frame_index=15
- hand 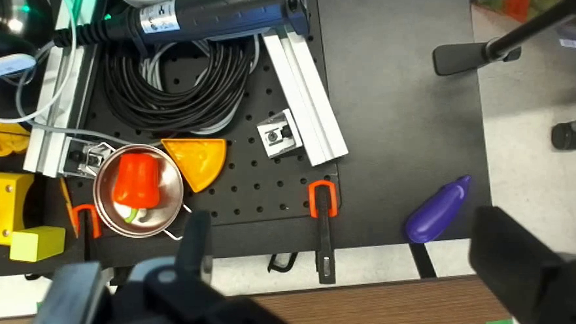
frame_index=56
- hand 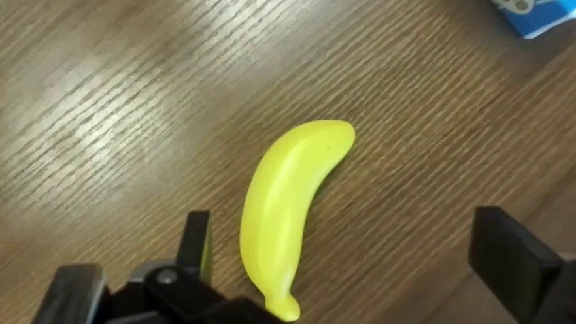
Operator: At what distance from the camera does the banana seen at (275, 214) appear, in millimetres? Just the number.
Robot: 221
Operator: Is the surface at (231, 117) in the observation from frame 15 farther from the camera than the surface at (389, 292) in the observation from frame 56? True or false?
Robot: true
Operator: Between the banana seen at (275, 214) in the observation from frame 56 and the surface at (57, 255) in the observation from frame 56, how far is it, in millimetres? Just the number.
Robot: 112
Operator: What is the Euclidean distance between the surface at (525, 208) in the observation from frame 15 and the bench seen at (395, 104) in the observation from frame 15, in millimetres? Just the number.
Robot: 883
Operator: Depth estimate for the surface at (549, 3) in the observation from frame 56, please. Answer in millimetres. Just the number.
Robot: 216
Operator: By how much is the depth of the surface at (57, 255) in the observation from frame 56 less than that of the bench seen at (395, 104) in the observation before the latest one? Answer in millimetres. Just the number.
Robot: 288
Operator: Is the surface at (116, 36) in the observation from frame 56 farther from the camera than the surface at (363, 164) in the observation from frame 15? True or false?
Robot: false
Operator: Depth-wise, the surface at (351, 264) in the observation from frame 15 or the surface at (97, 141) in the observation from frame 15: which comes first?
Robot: surface at (97, 141) in the observation from frame 15
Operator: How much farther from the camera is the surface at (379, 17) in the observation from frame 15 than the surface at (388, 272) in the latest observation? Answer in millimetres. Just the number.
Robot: 284
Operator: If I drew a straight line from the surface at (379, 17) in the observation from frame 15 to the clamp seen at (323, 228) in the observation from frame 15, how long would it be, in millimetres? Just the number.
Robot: 232
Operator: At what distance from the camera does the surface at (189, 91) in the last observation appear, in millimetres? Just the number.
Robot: 239
